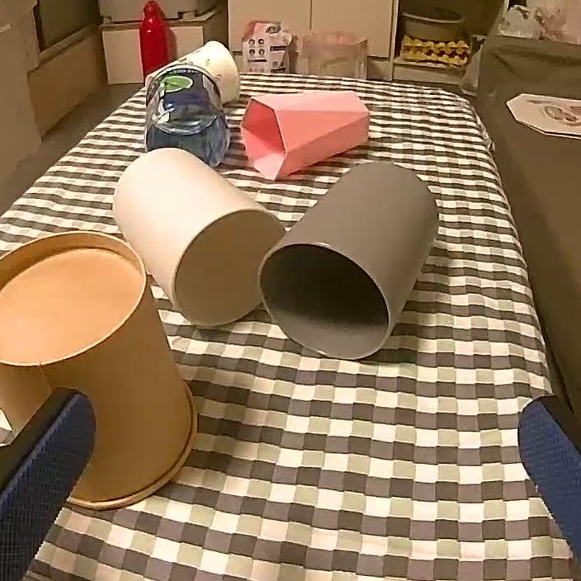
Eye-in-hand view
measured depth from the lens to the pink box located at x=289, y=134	381 mm
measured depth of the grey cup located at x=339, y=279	299 mm
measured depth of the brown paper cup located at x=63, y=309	170 mm
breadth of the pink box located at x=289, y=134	59 mm
